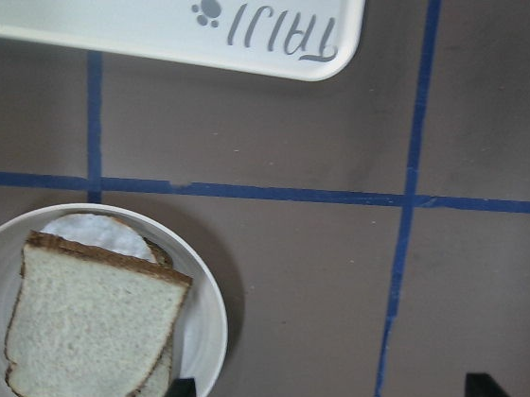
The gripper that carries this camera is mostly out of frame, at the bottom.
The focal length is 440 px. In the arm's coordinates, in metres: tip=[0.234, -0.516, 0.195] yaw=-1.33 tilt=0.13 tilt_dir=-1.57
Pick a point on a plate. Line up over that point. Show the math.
Plate: at (202, 331)
Spot straight below the gripper: (280, 264)
Gap right in the picture ≈ -0.065 m
Gap up in the picture ≈ -0.050 m
Picture right, in the arm's axes = (cos(yaw), sin(yaw)) = (cos(-1.33), sin(-1.33)) = (0.238, -0.971)
Picture up, in the arm's axes = (-sin(yaw), cos(yaw)) = (0.971, 0.238)
Move = gap right * picture right + gap up * picture up = -0.065 * (0.238, -0.971) + (-0.050) * (0.971, 0.238) = (-0.064, 0.051) m
Target = tip + move = (0.234, -0.516) + (-0.064, 0.051) = (0.170, -0.465) m
Length of the move = sqrt((-0.064)^2 + 0.051^2) = 0.082 m
Lined up before moving (within 0.02 m)? 0.082 >= 0.02, so no
